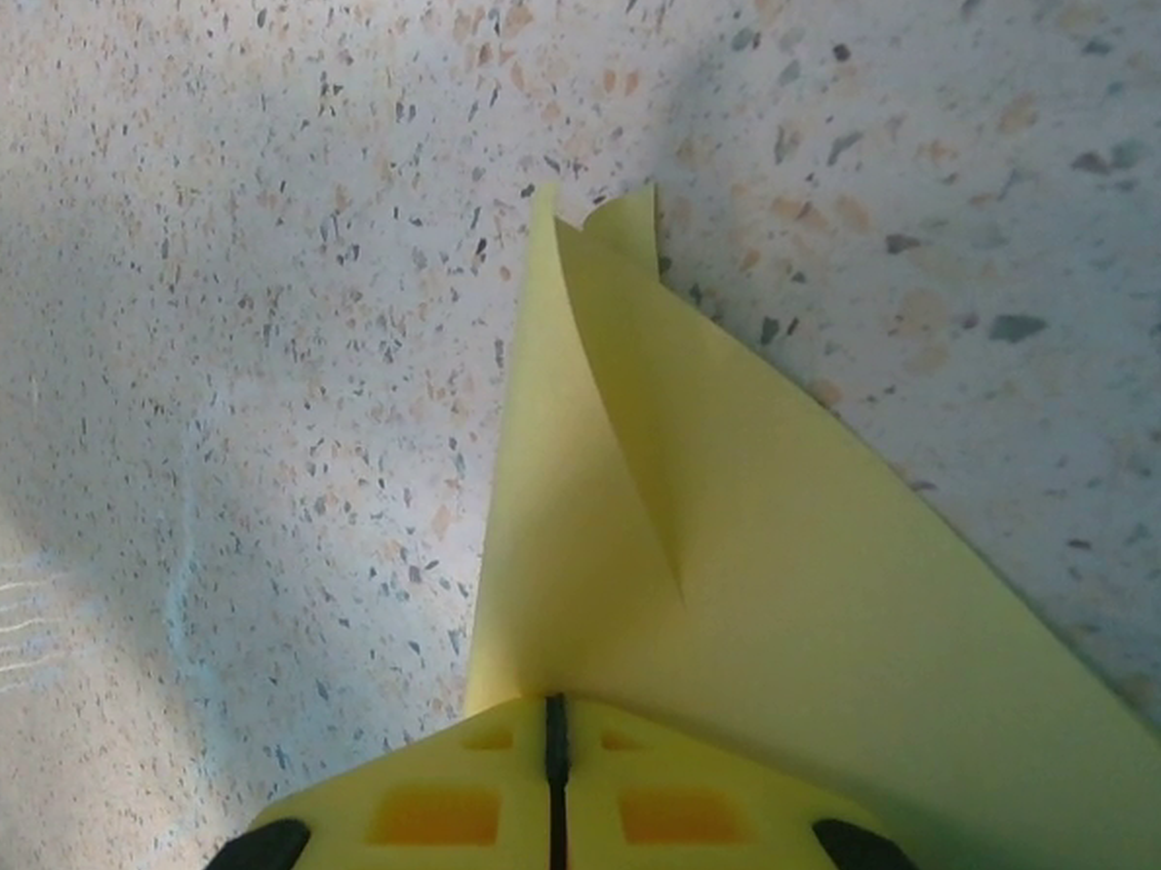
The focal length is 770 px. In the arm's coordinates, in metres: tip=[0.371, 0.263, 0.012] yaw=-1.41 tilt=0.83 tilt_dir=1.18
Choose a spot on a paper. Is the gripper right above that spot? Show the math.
Paper: at (701, 510)
Spot straight below the gripper: (583, 728)
Error right in the picture: about 0.021 m
Error up in the picture: about 0.030 m
Picture right, in the arm's axes = (cos(yaw), sin(yaw)) = (cos(-1.41), sin(-1.41)) = (0.160, -0.987)
Picture up, in the arm's axes = (-sin(yaw), cos(yaw)) = (0.987, 0.160)
Move = error right * picture right + error up * picture up = 0.021 * (0.160, -0.987) + 0.030 * (0.987, 0.160) = (0.033, -0.016) m
Target = tip + move = (0.371, 0.263) + (0.033, -0.016) = (0.404, 0.247) m
Distance to move = sqrt(0.033^2 + (-0.016)^2) = 0.037 m
Lined up (within 0.02 m)? 0.037 >= 0.02, so no
